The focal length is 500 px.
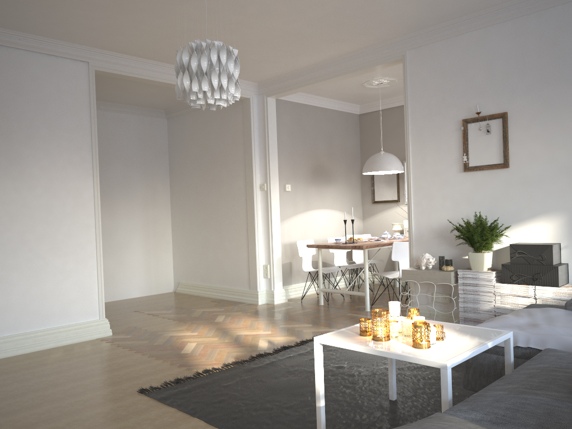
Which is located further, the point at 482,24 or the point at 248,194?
the point at 248,194

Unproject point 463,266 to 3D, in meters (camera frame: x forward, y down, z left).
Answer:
(4.49, 0.40, -1.61)

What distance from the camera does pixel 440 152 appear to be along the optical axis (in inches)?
181

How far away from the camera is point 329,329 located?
4762 mm

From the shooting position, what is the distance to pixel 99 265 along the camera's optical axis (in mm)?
4829

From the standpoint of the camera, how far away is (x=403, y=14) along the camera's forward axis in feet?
13.8

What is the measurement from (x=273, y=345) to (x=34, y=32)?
341 cm

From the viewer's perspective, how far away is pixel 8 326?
427 cm

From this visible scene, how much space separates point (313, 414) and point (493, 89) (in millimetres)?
3115

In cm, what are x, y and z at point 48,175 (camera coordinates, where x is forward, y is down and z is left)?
(452, -43, 217)

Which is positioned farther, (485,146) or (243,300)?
(243,300)

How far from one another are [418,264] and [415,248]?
28cm

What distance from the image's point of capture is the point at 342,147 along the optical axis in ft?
24.7

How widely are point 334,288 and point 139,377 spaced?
372cm

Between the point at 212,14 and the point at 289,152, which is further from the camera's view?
the point at 289,152

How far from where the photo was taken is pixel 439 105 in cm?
459

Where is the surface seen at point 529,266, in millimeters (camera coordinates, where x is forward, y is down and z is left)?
(3839, 344, -1890)

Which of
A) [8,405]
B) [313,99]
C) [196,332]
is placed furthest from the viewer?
[313,99]

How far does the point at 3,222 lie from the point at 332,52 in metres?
3.52

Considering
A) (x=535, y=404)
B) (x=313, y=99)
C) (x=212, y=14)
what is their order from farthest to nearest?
1. (x=313, y=99)
2. (x=212, y=14)
3. (x=535, y=404)

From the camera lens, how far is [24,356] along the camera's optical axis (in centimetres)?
421

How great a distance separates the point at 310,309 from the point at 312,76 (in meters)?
2.70

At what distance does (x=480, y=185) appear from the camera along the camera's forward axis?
14.3ft
